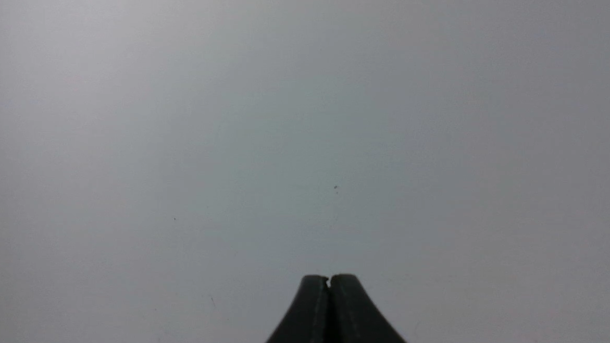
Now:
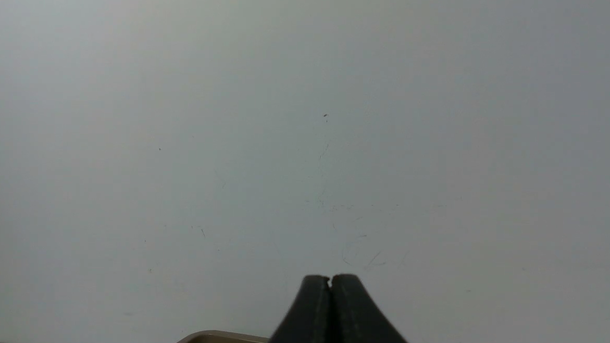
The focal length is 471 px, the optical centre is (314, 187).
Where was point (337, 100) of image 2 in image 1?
[347, 173]
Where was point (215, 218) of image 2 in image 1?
[227, 287]
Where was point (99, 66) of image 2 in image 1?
[122, 141]
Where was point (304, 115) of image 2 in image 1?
[316, 187]
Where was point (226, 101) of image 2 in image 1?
[241, 173]
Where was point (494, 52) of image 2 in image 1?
[496, 130]
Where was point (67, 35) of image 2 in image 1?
[94, 111]
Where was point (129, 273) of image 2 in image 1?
[139, 342]
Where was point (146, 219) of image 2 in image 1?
[159, 287]
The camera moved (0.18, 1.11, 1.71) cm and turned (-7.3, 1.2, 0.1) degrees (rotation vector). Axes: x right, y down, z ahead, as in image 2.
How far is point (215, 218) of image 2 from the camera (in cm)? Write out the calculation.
Match in image 1: (227, 287)
Lens distortion: small
Without the rotation = (227, 287) rotated by (7.3, -1.2, -0.1) degrees = (219, 226)
Disparity in y = 226 - 218 = 8 px, too small to triangulate
Depth ≈ 66.2 cm
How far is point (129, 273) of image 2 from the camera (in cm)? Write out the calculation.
Match in image 1: (139, 342)
Lens distortion: small
Without the rotation = (139, 342) rotated by (7.3, -1.2, -0.1) degrees = (134, 279)
Disparity in y = 279 - 273 = 6 px, too small to triangulate
Depth ≈ 73.6 cm
